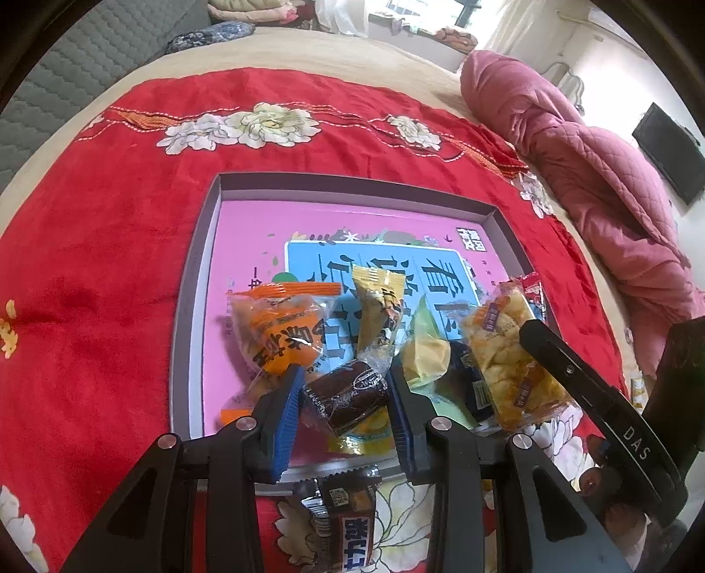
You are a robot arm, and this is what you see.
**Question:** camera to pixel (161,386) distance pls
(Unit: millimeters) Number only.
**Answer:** 131

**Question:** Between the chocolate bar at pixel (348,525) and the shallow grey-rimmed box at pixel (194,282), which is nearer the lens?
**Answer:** chocolate bar

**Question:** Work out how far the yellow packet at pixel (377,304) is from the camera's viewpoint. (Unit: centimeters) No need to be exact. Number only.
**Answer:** 16

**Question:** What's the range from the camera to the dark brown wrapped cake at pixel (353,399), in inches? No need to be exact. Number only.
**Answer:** 4

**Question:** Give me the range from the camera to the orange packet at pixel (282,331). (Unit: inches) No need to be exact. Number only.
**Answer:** 5

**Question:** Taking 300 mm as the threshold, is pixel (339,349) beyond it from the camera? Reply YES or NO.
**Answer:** NO.

